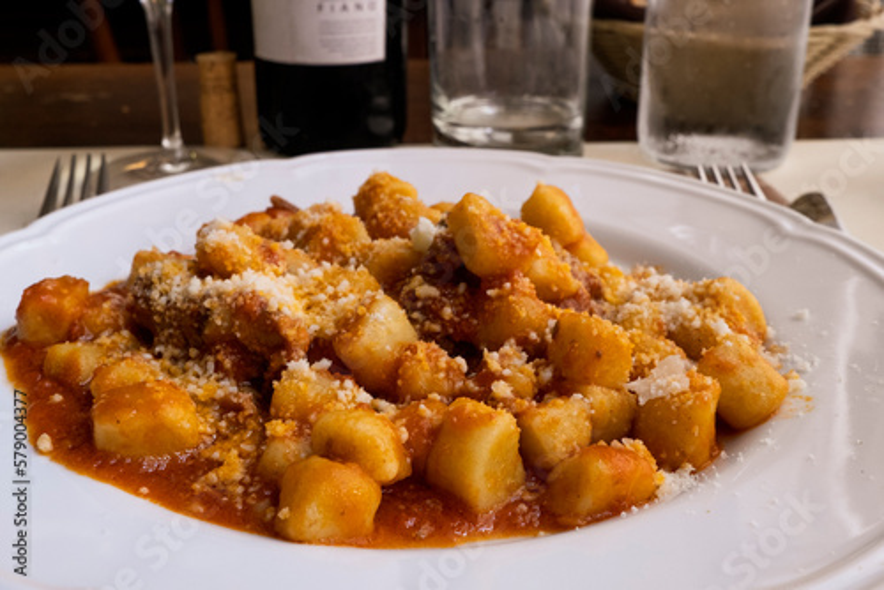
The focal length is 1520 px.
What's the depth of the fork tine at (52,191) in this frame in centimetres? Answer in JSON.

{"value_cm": 75.9}

